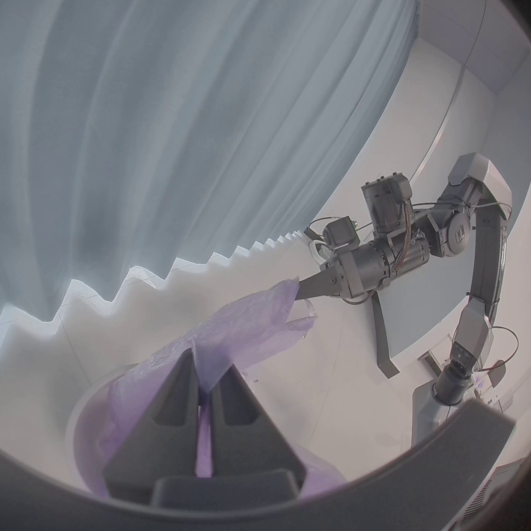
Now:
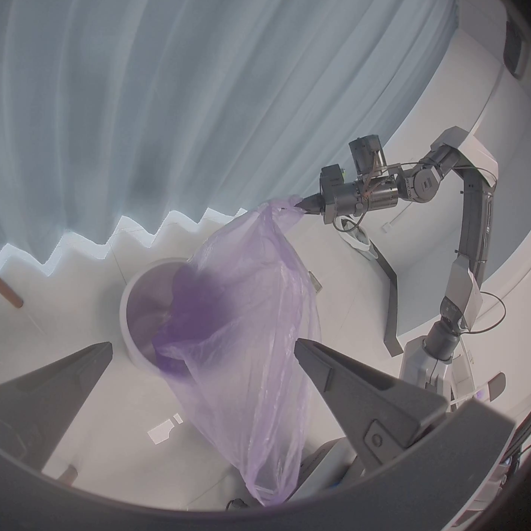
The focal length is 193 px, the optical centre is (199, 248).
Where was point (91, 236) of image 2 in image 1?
[34, 312]
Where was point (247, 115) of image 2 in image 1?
[214, 150]
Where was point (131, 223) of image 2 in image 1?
[84, 288]
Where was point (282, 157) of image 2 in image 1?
[255, 193]
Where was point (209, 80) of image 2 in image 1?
[165, 108]
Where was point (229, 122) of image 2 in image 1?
[193, 160]
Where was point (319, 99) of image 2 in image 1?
[294, 127]
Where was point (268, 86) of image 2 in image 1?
[238, 114]
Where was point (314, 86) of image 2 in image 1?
[289, 112]
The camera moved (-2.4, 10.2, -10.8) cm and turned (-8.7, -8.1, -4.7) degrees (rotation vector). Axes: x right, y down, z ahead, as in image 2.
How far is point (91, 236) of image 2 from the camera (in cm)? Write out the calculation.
Same point in image 1: (34, 312)
Lens distortion: too large to triangulate
Depth by eye ≈ 54.7 cm
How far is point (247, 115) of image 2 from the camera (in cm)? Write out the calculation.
Same point in image 1: (214, 150)
Lens distortion: too large to triangulate
Depth by eye ≈ 53.5 cm
